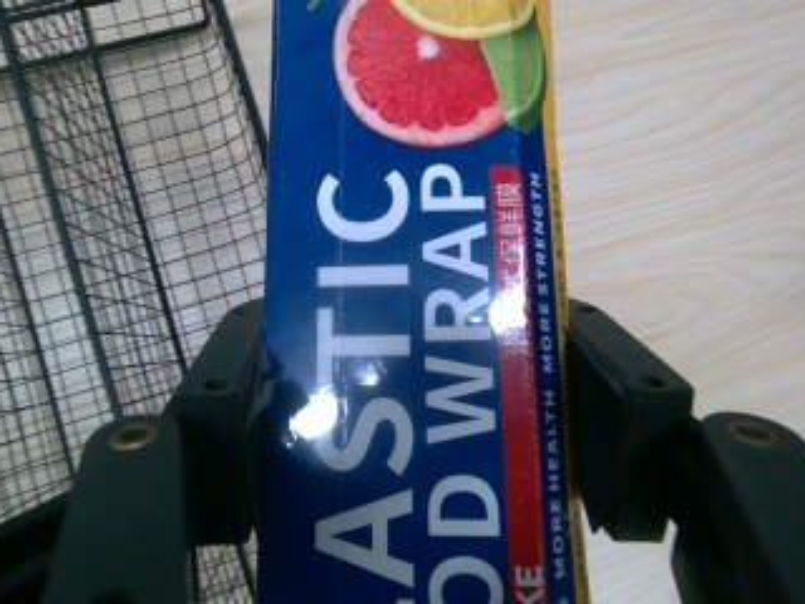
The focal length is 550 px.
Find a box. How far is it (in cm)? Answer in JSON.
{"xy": [418, 502], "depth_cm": 7.7}
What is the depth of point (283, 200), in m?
0.088
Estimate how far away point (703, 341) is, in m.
0.353
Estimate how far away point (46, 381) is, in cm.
30.4
